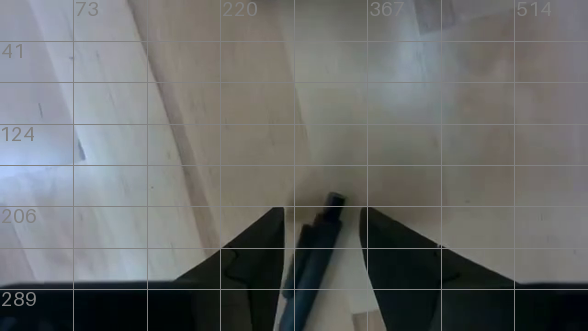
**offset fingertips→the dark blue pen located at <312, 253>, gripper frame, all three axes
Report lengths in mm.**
Left by 5 millimetres, down by 6 millimetres, back by 11 millimetres

